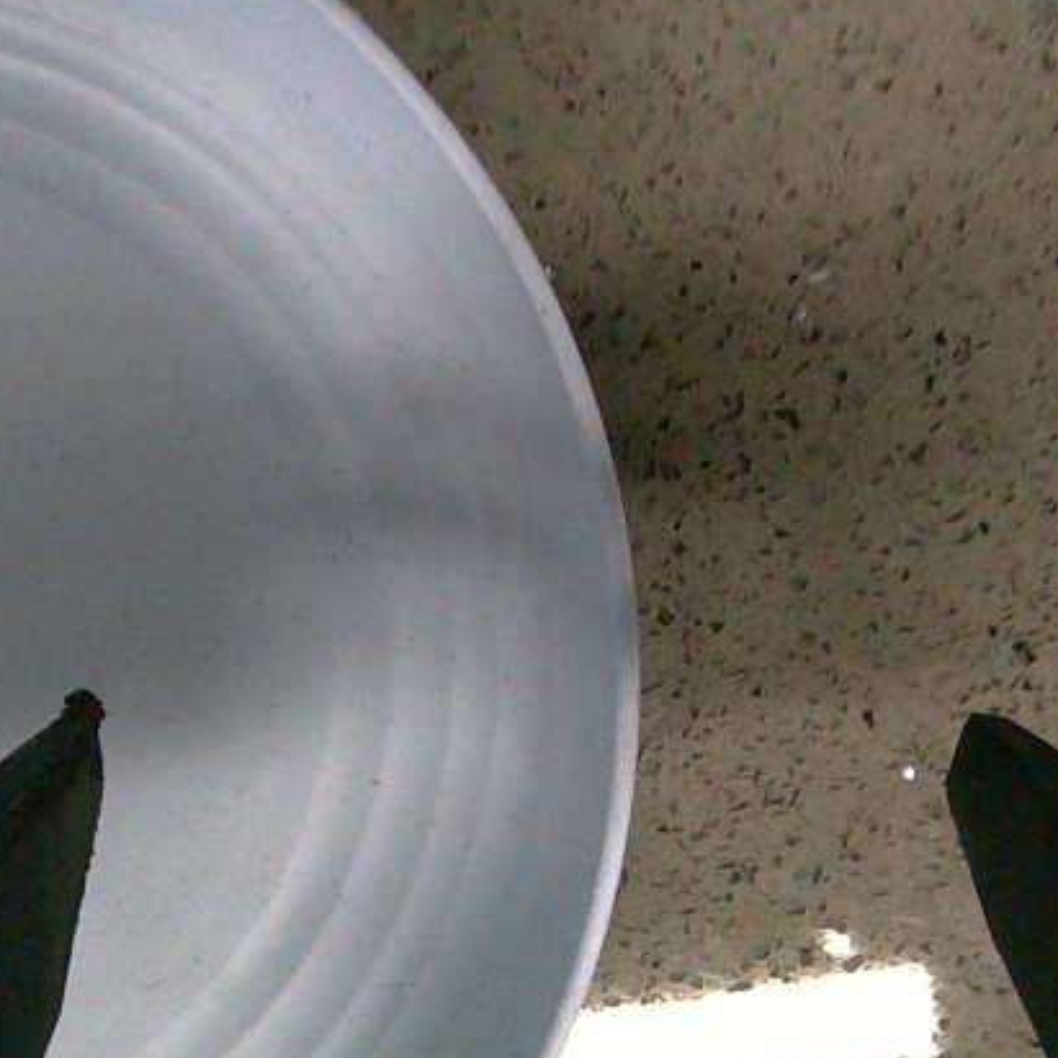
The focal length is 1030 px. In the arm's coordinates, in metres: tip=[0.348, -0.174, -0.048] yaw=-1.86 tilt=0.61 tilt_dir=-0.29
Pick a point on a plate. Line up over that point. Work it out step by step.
Plate: at (83, 328)
Where the gripper would land: (494, 709)
Offset right in the image ~ -0.057 m
Offset up in the image ~ 0.050 m
Image right, in the arm's axes = (cos(yaw), sin(yaw)) = (cos(-1.86), sin(-1.86)) = (-0.285, -0.958)
Image up, in the arm's axes = (-sin(yaw), cos(yaw)) = (0.958, -0.285)
Move = offset right * image right + offset up * image up = -0.057 * (-0.285, -0.958) + 0.050 * (0.958, -0.285) = (0.064, 0.040) m
Target = tip + move = (0.348, -0.174) + (0.064, 0.040) = (0.412, -0.134) m
Distance to move = sqrt(0.064**2 + 0.040**2) = 0.075 m
Lined up before moving (within 0.02 m)? 0.075 >= 0.02, so no
